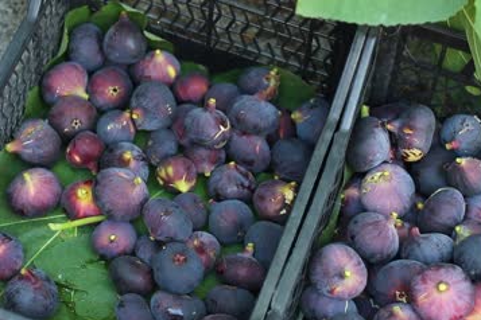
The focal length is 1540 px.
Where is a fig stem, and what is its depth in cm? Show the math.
Location: (77, 222)
Edges: (49, 227), (104, 217)
Size in the image = sqrt((104 - 49)^2 + (227 - 217)^2) = 56 px
True size ≈ 4.5 cm
Distance from the camera = focal length * true size / size in the image = 1540 * 4.5 / 56 = 123.8 cm
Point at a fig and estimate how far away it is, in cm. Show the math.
Location: (442, 295)
Edges: (411, 285), (473, 303)
Size in the image = sqrt((473 - 411)^2 + (303 - 285)^2) = 65 px
True size ≈ 4.7 cm
Distance from the camera = focal length * true size / size in the image = 1540 * 4.7 / 65 = 111.4 cm
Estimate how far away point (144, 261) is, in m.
1.197
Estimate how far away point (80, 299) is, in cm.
119.3
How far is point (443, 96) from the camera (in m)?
1.287
